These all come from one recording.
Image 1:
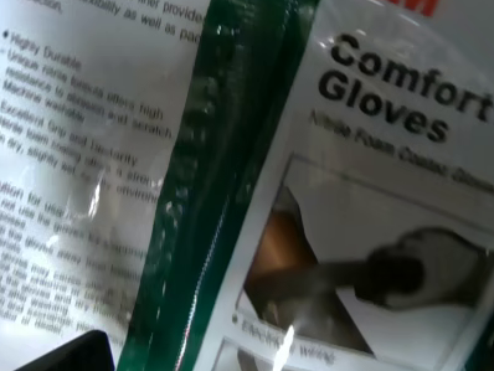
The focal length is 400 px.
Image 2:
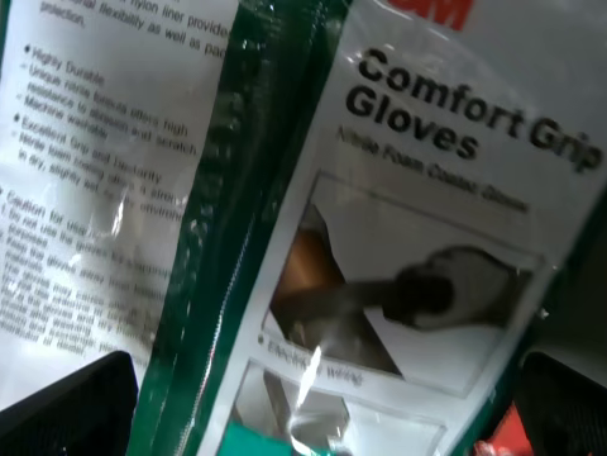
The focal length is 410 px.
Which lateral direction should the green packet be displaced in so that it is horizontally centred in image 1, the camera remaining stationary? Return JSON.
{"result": "left"}
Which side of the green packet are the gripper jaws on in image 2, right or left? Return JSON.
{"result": "left"}
